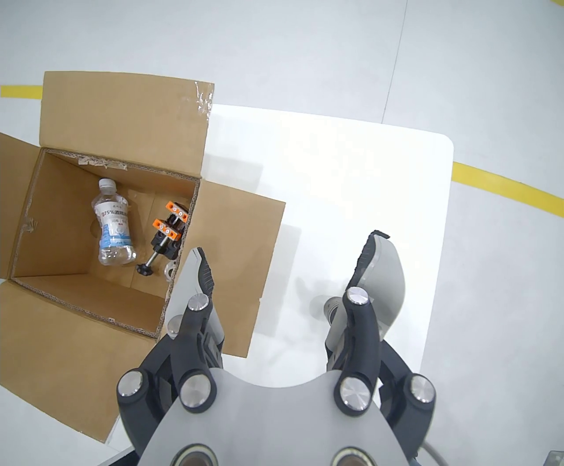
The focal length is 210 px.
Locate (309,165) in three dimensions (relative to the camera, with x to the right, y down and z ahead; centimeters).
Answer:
(7.0, -15.1, 44.2)

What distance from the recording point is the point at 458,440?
85.9cm

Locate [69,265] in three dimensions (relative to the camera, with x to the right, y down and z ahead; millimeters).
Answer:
(-428, 53, 427)

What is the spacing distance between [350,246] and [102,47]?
6.377 ft

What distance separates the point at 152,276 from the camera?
1.504ft

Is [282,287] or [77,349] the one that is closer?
[77,349]

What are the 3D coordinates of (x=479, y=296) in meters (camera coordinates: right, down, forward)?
(0.959, 0.264, 0.955)

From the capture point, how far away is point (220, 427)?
0.180 ft

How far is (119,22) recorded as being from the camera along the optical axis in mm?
1220

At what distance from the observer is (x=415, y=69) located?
3.464 feet

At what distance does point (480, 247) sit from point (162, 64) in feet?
6.531

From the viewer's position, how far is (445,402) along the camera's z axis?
2.927ft

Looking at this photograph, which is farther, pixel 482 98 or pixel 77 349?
pixel 482 98

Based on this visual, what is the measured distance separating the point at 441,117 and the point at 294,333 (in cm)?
132.1

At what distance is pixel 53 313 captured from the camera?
0.293m

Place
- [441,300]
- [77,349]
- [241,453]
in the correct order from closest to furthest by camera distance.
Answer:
1. [241,453]
2. [77,349]
3. [441,300]

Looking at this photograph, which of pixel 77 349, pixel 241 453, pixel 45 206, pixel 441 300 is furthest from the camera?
pixel 441 300

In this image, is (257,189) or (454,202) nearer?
(257,189)

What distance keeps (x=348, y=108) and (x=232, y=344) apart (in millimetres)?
1217

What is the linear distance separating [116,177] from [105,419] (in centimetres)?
40.0

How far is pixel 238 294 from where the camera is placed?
0.297 meters

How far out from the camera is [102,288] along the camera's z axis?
40.8cm

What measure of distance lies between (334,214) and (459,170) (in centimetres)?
105.1
